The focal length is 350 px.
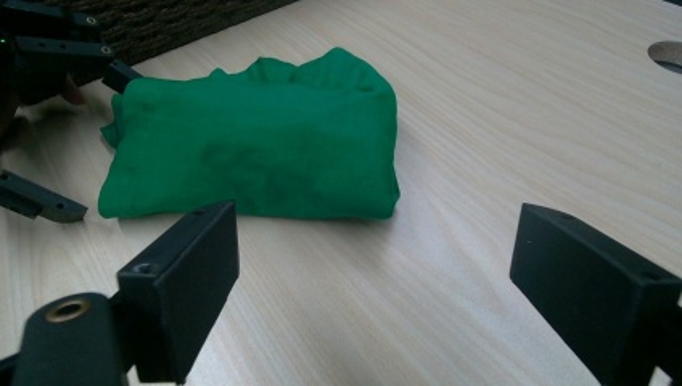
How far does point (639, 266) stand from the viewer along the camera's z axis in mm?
66

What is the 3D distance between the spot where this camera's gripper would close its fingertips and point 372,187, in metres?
0.060

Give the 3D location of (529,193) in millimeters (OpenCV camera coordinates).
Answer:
(113, 1, 207)

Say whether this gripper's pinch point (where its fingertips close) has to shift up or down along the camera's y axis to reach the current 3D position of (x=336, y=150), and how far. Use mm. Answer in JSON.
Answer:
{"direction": "up", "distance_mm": 27}

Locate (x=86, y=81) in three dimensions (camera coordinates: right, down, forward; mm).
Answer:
(-210, -92, 286)

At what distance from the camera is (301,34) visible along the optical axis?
0.323 metres

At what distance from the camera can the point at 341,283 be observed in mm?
179

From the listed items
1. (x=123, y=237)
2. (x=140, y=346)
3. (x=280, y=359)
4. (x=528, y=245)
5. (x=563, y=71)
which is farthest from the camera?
(x=563, y=71)

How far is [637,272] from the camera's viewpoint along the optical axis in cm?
6.4

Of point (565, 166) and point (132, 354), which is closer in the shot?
point (132, 354)

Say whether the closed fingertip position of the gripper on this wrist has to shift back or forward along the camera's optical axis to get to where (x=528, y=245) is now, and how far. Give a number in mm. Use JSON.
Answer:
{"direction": "back", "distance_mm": 21}

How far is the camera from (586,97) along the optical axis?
0.840ft

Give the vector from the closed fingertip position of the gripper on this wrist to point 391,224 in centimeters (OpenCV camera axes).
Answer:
(2.0, 1.1, 8.6)

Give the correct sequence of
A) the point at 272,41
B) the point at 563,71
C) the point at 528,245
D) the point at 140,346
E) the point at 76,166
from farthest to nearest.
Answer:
the point at 272,41
the point at 563,71
the point at 76,166
the point at 528,245
the point at 140,346

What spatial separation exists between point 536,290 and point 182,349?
0.084 meters

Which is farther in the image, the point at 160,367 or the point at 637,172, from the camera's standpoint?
the point at 637,172

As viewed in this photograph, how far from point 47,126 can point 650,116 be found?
1.433 feet

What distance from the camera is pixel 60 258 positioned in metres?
0.195

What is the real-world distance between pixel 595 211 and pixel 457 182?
0.254ft

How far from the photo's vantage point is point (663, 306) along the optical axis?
0.062 meters

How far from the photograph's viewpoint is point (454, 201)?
0.206 meters

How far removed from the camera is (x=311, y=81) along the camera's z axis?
0.236 meters

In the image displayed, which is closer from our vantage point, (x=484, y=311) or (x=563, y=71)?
(x=484, y=311)

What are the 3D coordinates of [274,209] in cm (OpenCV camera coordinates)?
(-3.7, 1.0, 19.5)

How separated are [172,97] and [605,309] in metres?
0.197

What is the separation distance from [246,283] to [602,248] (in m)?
0.154

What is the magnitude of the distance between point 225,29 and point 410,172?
9.45 inches
